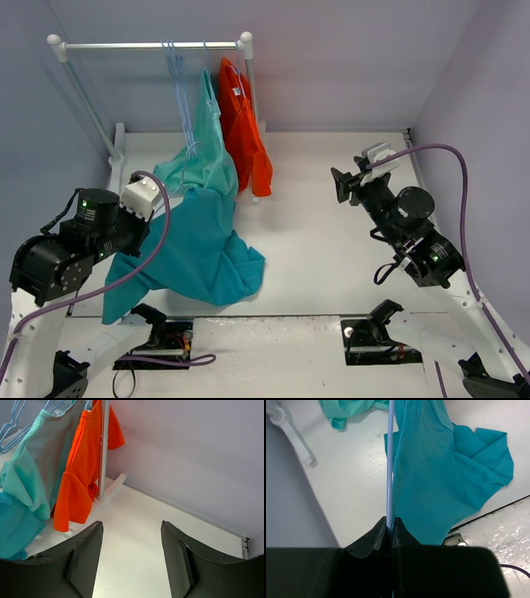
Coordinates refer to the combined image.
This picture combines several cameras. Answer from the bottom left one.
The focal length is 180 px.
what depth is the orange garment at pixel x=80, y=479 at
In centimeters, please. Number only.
39.7
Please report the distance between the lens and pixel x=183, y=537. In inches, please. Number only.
4.1
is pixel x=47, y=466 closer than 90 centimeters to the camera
Yes.
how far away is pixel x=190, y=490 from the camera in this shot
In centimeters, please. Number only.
70.4
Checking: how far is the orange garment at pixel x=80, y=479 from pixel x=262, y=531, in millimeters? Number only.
711
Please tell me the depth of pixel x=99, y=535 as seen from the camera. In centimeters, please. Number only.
13.8
